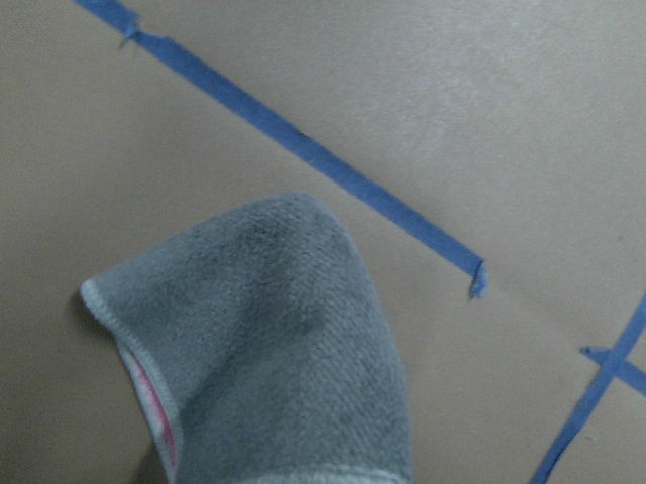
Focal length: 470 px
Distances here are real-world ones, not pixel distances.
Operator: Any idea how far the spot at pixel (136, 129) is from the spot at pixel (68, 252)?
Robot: 0.056 meters
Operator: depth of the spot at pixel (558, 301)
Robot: 0.224 meters
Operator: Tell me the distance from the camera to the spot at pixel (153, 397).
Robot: 0.192 meters
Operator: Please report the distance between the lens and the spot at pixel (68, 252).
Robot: 0.185 meters
